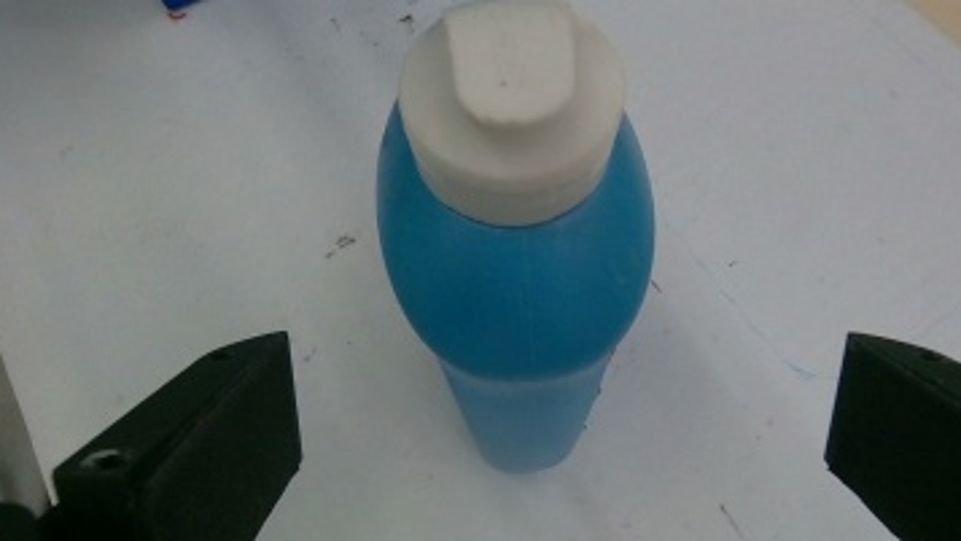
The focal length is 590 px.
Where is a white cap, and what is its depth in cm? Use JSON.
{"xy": [510, 98], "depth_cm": 7.0}
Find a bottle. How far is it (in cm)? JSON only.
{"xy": [518, 227], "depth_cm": 9.1}
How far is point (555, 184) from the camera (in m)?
0.08
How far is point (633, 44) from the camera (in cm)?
32.4
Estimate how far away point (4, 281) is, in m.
0.28
